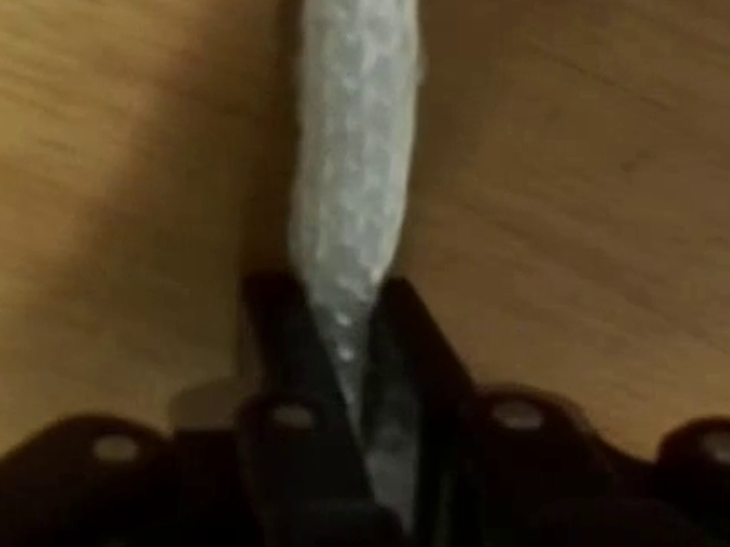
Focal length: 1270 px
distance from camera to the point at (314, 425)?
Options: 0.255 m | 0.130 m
0.130 m
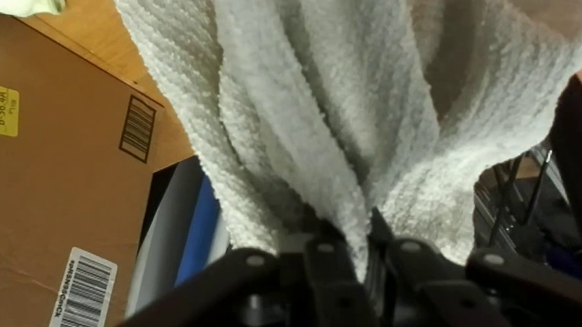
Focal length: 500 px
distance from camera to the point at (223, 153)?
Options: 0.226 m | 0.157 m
0.157 m
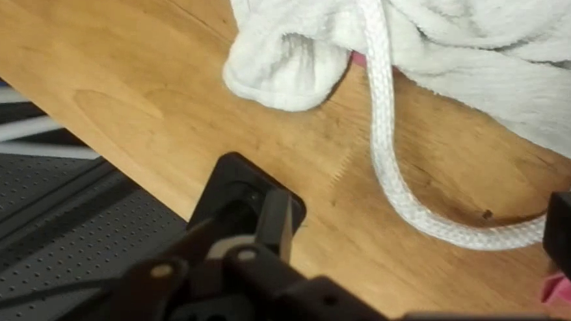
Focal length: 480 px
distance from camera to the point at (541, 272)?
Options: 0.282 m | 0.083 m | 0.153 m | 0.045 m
0.282 m
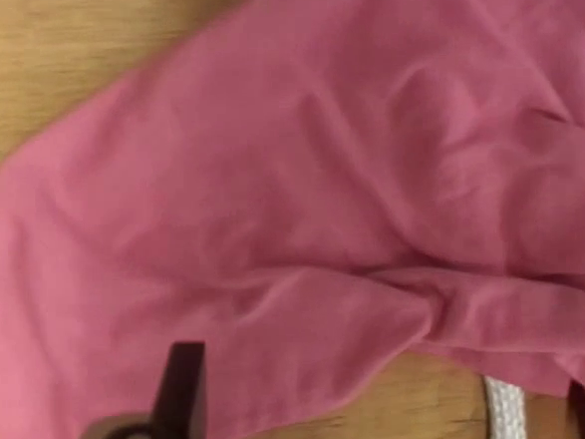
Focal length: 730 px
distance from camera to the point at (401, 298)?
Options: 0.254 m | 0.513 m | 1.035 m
0.254 m
